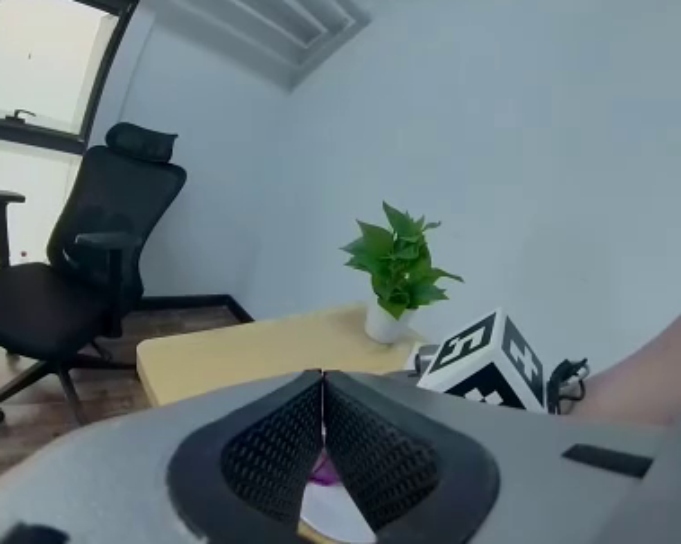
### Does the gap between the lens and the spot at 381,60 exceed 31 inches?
Yes

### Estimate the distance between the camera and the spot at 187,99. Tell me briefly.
Around 44.7 inches.

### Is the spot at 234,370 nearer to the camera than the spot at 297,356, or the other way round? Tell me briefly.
The nearer one is the spot at 234,370.

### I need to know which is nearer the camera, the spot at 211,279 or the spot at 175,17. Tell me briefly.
The spot at 175,17, I think.

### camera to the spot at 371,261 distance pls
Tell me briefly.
I'd say 19.5 inches.

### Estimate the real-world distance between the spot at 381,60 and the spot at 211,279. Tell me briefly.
Estimated: 65.8 inches.

